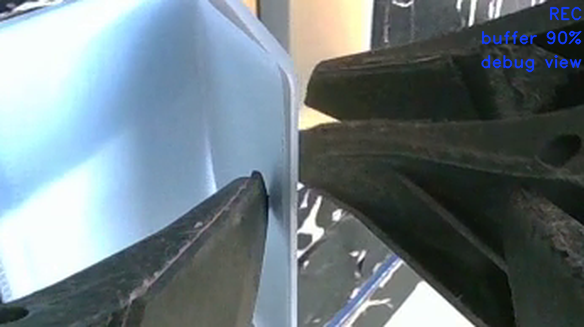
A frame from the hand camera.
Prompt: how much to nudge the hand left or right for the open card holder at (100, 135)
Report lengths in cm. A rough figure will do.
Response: left by 7

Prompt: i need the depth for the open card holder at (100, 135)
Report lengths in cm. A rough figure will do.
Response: 15

